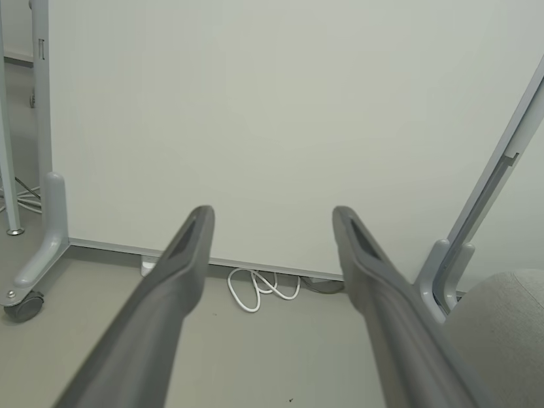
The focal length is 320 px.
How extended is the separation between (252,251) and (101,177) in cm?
38.5

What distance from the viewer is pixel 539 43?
60.2 centimetres

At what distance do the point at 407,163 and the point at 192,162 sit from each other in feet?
1.59

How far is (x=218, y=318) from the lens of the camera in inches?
29.91

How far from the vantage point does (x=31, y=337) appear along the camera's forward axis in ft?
2.04

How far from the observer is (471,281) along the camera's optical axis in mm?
913

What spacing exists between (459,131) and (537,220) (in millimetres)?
378

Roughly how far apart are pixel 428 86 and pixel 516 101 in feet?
0.70

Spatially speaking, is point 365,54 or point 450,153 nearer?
point 365,54

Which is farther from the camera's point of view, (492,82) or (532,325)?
(492,82)

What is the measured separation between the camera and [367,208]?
0.77 m

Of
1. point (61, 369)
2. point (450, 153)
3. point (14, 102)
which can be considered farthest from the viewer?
point (14, 102)

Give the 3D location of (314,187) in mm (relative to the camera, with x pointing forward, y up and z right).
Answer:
(742, 38, 101)

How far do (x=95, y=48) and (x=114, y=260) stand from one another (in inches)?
20.26

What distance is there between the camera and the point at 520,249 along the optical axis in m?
0.86

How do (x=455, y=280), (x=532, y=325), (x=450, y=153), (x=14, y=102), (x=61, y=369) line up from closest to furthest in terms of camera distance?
(x=532, y=325) → (x=61, y=369) → (x=450, y=153) → (x=455, y=280) → (x=14, y=102)

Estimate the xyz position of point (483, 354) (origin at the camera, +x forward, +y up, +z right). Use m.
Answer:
(0.538, -0.261, 0.368)

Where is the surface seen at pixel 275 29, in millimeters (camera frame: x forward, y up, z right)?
(582, 325, 8)

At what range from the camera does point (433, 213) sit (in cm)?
79.1

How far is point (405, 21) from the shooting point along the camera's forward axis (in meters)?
0.58

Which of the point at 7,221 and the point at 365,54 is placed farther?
the point at 7,221

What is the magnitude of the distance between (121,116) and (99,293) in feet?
1.33

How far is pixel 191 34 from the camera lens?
0.58 metres
